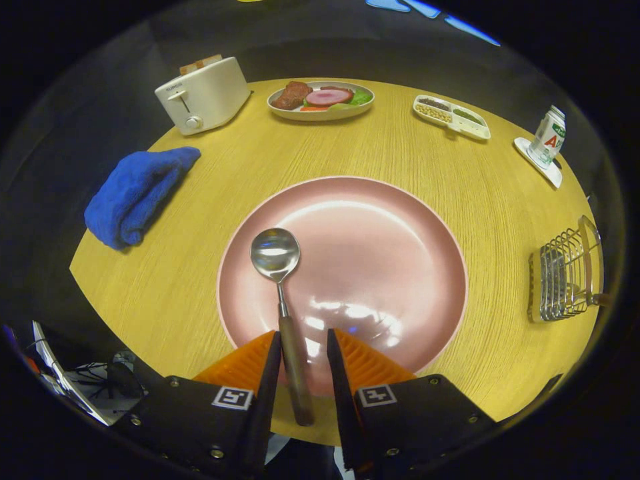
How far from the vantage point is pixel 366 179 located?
0.191m

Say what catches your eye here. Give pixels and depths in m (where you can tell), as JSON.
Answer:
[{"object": "carton", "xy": [548, 137]}, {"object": "spoon", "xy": [287, 330], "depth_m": 0.141}, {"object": "toaster", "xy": [203, 94]}, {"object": "blue towel", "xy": [136, 193], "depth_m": 0.186}, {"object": "divided tray", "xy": [451, 117], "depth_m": 0.304}, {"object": "wire cutlery holder", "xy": [563, 277]}]

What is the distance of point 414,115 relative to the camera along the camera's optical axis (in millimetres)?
328

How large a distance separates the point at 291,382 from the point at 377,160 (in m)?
0.279

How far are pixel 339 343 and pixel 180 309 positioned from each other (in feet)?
0.522

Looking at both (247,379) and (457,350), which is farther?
(457,350)

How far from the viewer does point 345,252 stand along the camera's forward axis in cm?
18.7

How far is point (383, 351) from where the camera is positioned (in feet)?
0.465

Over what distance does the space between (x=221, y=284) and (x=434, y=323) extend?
172 mm

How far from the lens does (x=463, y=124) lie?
11.60 inches

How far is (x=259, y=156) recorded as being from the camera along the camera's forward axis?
277mm

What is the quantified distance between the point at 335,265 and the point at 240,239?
0.085m

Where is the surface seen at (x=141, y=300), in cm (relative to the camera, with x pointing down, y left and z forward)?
(7.7, 20.2, 17.8)

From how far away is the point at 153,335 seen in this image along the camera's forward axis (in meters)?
0.158

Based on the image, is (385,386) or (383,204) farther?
(383,204)

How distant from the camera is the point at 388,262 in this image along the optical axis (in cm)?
17.9

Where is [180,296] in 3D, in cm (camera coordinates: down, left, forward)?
(6.4, 13.9, 18.0)

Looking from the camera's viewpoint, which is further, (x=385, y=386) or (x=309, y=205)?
(x=309, y=205)
